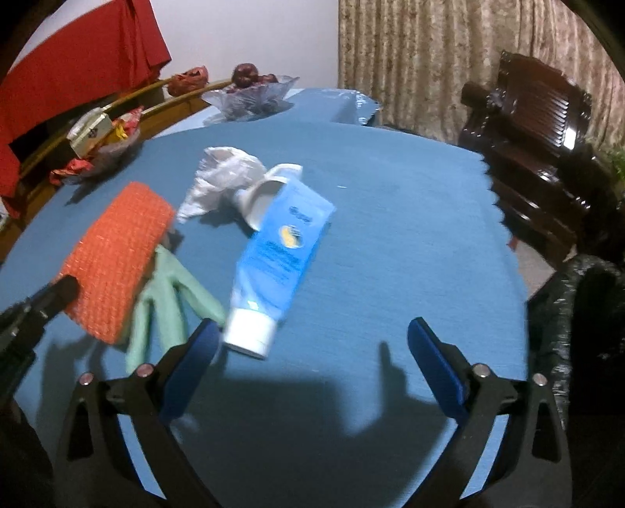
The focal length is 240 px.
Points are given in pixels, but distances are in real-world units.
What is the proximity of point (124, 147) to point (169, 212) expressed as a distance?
0.433 meters

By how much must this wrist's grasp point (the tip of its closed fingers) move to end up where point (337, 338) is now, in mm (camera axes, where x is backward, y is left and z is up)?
(-16, -14, -16)

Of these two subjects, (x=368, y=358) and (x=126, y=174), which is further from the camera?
(x=126, y=174)

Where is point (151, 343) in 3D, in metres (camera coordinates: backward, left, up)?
(-0.141, 0.122, -0.066)

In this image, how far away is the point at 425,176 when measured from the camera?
0.270 meters

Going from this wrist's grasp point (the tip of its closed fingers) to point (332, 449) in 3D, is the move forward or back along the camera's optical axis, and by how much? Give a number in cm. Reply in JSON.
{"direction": "back", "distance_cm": 3.1}

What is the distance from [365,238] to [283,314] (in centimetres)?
9.7

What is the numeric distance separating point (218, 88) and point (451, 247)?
1406mm

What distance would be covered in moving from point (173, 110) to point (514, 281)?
1.404 m

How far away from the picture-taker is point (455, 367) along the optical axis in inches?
2.64

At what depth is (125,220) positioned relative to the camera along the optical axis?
0.481 ft

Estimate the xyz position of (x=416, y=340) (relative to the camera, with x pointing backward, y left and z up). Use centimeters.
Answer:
(-9.8, -4.7, -3.9)

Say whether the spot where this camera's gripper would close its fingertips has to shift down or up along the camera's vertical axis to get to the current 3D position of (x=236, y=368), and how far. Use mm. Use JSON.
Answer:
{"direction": "down", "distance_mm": 34}

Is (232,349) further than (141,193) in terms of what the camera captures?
No

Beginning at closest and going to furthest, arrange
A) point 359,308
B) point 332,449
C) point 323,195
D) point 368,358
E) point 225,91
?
point 332,449 → point 368,358 → point 359,308 → point 323,195 → point 225,91

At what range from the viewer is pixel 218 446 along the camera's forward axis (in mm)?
97

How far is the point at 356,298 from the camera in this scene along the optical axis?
16.5 centimetres

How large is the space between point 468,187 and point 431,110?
1868 millimetres

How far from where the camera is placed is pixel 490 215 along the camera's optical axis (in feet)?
0.734

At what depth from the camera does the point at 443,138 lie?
162.0 centimetres

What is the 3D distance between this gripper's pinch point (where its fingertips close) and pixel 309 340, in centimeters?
2.4

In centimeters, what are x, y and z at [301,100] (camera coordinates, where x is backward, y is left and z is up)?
(-63.4, 3.9, 48.4)

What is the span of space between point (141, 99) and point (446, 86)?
6.796ft

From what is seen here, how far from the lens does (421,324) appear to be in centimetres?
9.7

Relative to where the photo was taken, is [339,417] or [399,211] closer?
[339,417]

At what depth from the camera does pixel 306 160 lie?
0.305 m

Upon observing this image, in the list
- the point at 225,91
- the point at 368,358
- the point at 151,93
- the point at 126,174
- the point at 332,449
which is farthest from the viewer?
the point at 151,93
